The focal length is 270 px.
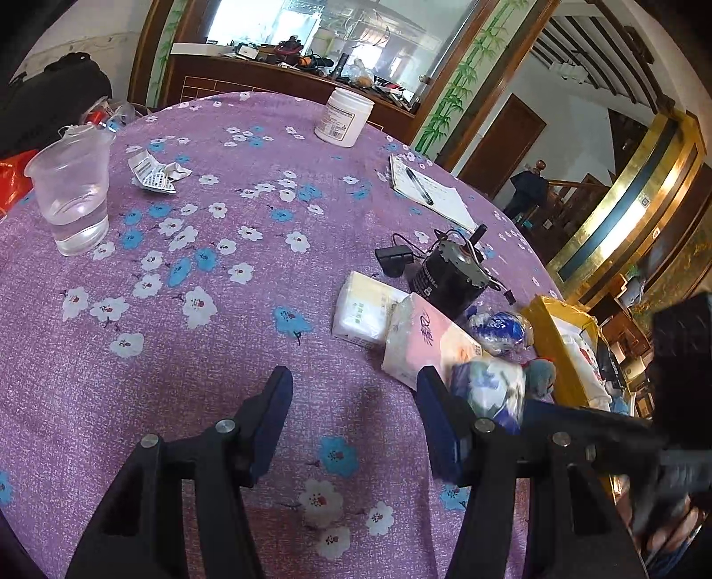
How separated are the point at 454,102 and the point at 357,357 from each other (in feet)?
4.667

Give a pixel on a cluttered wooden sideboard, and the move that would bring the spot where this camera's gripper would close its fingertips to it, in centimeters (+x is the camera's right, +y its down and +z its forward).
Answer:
[266, 75], offset (-36.7, -96.8, 67.8)

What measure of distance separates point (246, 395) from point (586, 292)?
8.167 ft

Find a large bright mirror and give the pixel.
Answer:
[337, 31]

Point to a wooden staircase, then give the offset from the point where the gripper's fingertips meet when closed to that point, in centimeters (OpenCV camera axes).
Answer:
[574, 200], offset (295.6, -137.6, 249.6)

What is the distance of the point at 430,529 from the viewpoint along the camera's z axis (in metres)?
0.110

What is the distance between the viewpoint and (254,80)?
2.690 feet

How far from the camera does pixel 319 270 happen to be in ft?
0.710

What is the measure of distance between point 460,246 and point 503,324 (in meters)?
0.085

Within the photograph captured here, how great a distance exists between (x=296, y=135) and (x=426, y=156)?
1.080m

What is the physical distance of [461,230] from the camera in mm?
424

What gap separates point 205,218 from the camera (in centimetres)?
19.9

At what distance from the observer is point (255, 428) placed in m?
0.074

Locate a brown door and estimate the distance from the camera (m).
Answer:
[503,142], 3.847 m

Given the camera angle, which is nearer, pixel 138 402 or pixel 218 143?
pixel 138 402

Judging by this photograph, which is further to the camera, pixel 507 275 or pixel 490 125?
pixel 490 125

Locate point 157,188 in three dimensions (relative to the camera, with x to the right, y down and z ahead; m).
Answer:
(-0.176, -0.100, 0.182)

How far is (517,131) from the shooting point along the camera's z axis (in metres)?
3.628

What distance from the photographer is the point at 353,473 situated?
0.125 meters

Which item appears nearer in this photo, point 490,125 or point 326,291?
point 326,291

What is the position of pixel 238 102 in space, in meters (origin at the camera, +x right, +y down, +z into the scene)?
(-0.237, -0.403, 0.414)
